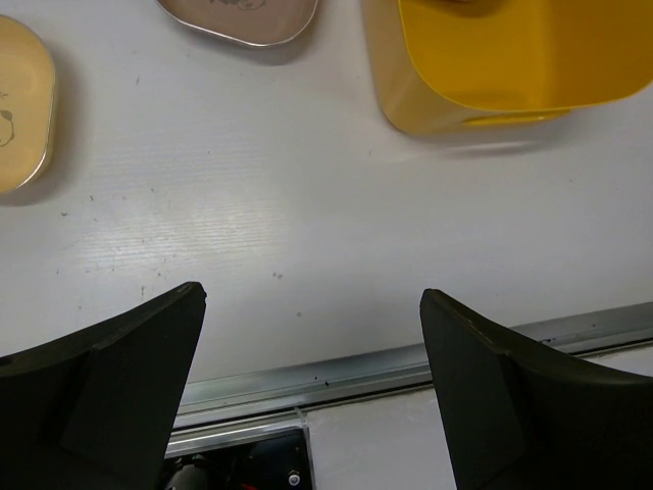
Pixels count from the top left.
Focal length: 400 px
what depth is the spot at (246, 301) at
359 mm

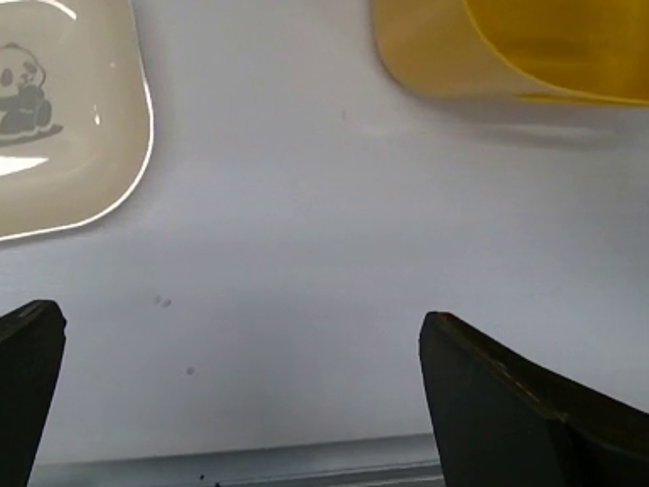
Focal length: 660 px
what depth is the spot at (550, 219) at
414 mm

